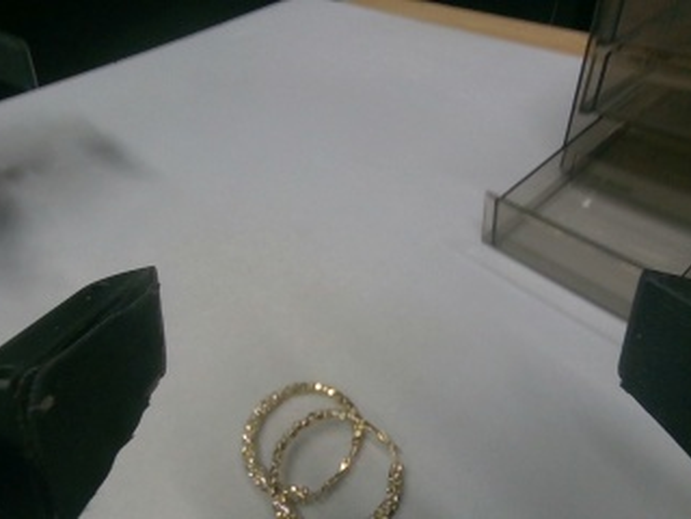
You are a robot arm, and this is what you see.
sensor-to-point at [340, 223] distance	0.25 m
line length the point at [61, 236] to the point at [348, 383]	0.20 m
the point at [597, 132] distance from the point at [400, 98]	0.15 m
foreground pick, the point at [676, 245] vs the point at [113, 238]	the point at [676, 245]
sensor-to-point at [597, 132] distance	0.24 m
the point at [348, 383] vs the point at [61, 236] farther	the point at [61, 236]
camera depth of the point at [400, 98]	0.35 m
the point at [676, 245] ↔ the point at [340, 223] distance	0.16 m
